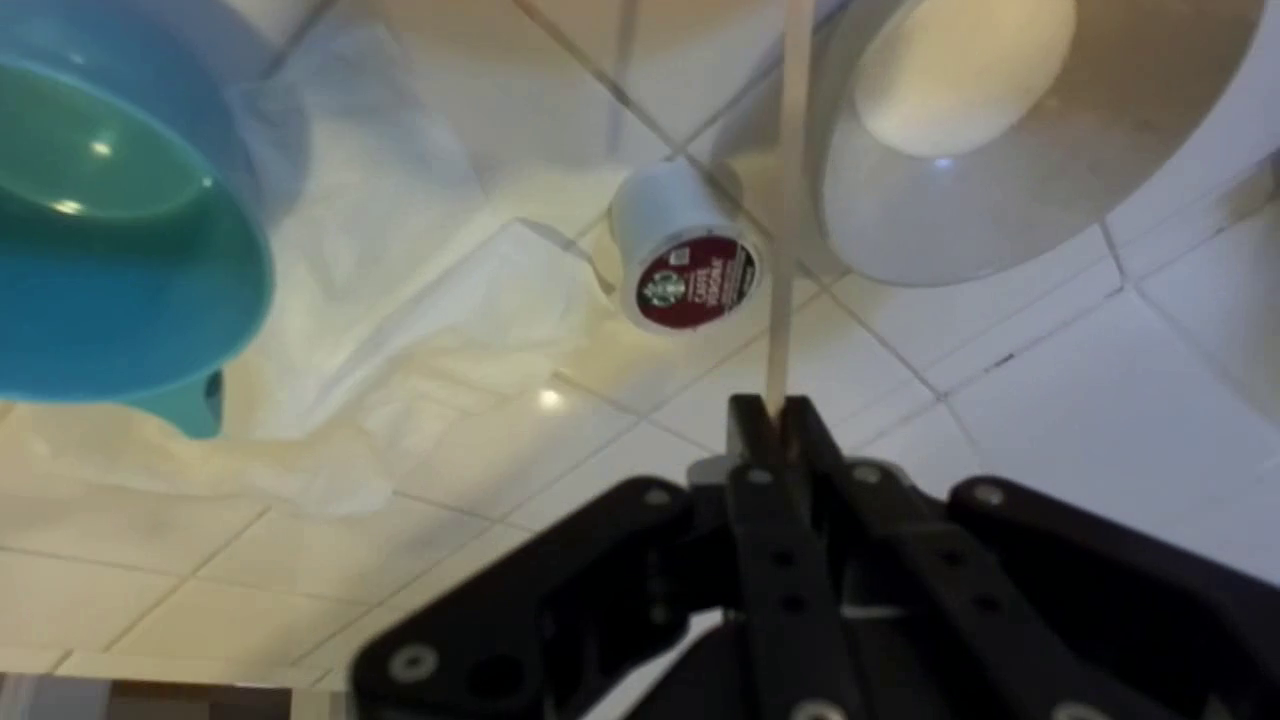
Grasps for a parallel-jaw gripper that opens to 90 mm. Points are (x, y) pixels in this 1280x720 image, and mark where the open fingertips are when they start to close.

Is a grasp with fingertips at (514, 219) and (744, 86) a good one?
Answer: No

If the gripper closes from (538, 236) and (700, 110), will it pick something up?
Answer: No

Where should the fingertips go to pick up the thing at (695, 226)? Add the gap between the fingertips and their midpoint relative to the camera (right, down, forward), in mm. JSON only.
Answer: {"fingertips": [[578, 273], [761, 192]], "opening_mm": 70, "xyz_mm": [9, -46, 258]}

